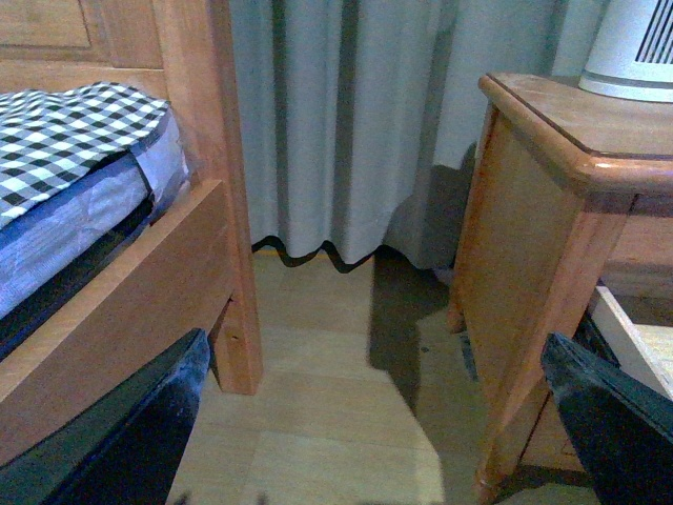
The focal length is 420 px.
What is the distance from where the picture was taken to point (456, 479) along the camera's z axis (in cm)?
58.8

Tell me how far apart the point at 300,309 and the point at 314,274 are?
0.495 feet

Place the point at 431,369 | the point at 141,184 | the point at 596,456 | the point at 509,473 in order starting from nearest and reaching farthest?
the point at 596,456, the point at 141,184, the point at 509,473, the point at 431,369

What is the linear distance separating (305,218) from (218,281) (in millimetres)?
485

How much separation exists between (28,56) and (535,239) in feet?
1.83

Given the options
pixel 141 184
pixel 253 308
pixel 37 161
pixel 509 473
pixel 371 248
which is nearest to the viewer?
pixel 37 161

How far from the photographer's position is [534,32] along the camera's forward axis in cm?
72.9

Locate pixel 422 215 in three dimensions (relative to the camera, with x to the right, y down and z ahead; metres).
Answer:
(0.185, -0.093, 0.903)

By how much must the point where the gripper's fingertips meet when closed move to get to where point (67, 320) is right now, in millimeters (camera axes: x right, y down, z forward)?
(-176, 17, 157)

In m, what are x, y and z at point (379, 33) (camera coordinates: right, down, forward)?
(0.075, -0.395, 0.730)

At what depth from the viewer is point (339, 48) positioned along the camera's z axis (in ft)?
2.59

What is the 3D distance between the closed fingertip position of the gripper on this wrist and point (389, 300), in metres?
0.85

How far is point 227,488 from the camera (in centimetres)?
57.2

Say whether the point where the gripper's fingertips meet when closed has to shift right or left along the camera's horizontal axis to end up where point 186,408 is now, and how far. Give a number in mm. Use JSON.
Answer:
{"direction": "left", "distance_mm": 41}

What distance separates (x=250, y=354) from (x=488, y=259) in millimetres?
376

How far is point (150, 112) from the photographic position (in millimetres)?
395

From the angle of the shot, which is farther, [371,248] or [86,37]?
[371,248]

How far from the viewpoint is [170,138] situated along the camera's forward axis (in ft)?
1.36

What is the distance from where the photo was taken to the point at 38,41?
0.43 metres

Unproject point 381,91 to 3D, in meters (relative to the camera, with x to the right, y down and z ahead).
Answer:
(0.085, -0.317, 0.792)

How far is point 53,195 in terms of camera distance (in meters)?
0.27

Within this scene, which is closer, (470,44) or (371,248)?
(470,44)

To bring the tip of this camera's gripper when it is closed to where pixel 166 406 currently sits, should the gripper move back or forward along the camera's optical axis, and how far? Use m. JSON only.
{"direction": "back", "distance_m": 0.020}

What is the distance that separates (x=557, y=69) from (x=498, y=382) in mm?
537

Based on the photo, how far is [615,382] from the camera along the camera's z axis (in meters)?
0.08

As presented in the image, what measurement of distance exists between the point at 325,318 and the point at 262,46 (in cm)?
54.3

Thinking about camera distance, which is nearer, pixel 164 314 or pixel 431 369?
pixel 164 314
